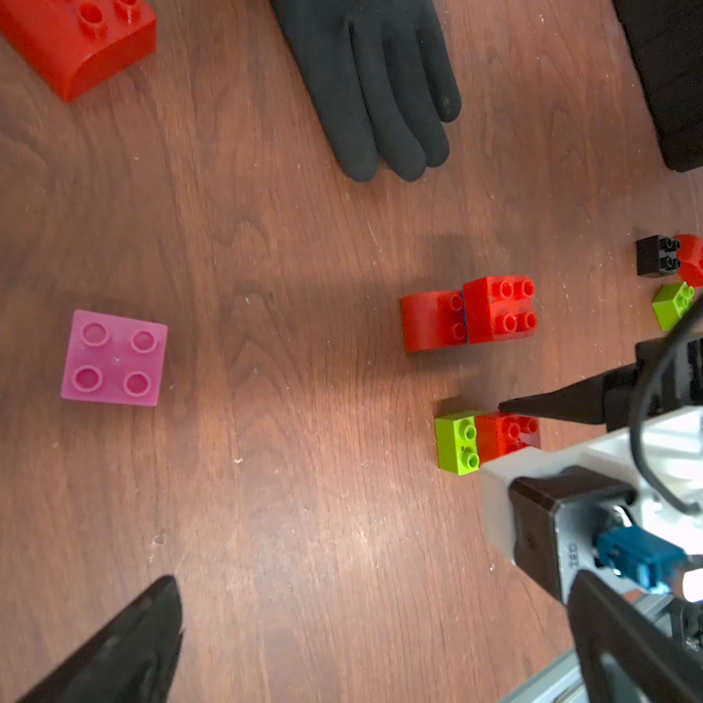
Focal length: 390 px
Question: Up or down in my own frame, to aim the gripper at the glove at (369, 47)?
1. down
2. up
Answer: 2

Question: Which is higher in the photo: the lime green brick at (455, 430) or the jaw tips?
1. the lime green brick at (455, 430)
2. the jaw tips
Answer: 1

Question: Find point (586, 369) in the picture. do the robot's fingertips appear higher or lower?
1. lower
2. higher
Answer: 1

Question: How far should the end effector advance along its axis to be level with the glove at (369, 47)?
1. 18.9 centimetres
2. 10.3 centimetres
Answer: 1

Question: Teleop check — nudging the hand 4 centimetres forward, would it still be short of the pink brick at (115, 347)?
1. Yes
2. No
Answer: 1

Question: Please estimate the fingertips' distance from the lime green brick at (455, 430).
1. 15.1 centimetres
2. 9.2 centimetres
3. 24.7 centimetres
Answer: 1

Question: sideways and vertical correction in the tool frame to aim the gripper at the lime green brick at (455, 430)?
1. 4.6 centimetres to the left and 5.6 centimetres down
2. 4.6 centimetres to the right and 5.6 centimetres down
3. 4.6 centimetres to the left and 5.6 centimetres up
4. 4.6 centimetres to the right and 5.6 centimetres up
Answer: 2

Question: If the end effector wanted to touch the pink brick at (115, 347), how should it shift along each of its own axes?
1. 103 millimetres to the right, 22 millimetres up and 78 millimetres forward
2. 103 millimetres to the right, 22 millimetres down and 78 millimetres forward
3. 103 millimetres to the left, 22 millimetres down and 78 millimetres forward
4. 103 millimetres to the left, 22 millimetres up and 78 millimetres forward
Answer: 4

